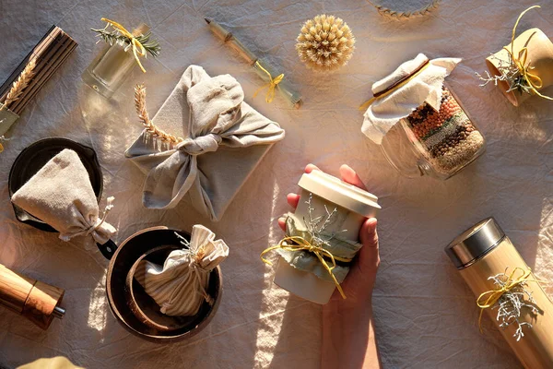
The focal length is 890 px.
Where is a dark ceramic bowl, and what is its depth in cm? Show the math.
Location: (144, 304)
Opposite edges: (125, 240), (182, 339)
Span in the image = √((182 - 125)² + (339 - 240)²) = 114 px
True span ≈ 12.3 cm
Distance = focal length × true span / span in the image = 890 × 12.3 / 114 = 96.0 cm
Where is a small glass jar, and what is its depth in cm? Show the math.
Location: (434, 140)
Opposite edges: (384, 155), (476, 126)
Span in the image = √((476 - 384)² + (155 - 126)²) = 96 px
True span ≈ 10.3 cm
Distance = focal length × true span / span in the image = 890 × 10.3 / 96 = 95.5 cm
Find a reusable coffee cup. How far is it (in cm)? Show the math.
Location: (342, 227)
Opposite edges: (299, 295), (344, 182)
Span in the image = √((344 - 299)² + (295 - 182)²) = 122 px
True span ≈ 12.8 cm
Distance = focal length × true span / span in the image = 890 × 12.8 / 122 = 93.4 cm
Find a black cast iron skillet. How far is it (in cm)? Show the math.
Location: (39, 161)
Opposite edges: (25, 148), (116, 244)
Span in the image = √((116 - 25)² + (244 - 148)²) = 132 px
True span ≈ 15.0 cm
Distance = focal length × true span / span in the image = 890 × 15.0 / 132 = 101.1 cm
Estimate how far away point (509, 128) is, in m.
1.02
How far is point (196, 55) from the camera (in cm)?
102.9
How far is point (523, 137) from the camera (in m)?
1.02
